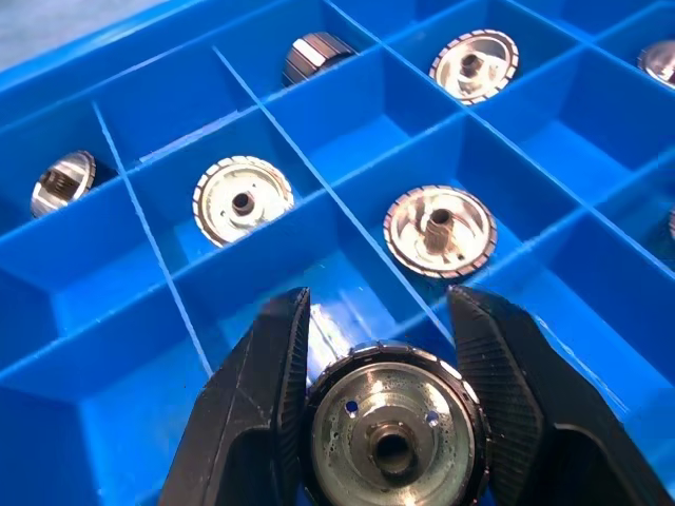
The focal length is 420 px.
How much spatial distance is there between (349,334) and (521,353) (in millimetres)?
85

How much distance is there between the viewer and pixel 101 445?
140 millimetres

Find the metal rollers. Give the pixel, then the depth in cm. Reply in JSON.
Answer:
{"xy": [393, 430], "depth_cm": 7.7}

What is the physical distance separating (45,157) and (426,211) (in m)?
0.15

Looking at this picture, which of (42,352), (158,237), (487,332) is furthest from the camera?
(158,237)

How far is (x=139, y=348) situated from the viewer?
5.63 inches

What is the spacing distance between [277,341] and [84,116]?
0.482 ft

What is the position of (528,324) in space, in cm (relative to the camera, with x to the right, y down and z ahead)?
(3.7, 1.4, 7.8)

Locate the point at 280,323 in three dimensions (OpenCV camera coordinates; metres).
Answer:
(-0.010, 0.014, 0.083)

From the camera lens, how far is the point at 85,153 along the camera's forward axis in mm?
174

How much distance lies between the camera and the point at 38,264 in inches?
6.16

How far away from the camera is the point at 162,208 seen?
0.17 metres

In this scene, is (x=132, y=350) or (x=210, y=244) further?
(x=210, y=244)

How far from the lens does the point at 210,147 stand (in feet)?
0.53

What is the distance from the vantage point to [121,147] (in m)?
0.18

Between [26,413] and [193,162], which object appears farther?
[193,162]

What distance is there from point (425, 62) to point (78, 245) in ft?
0.54

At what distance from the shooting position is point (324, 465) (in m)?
0.08
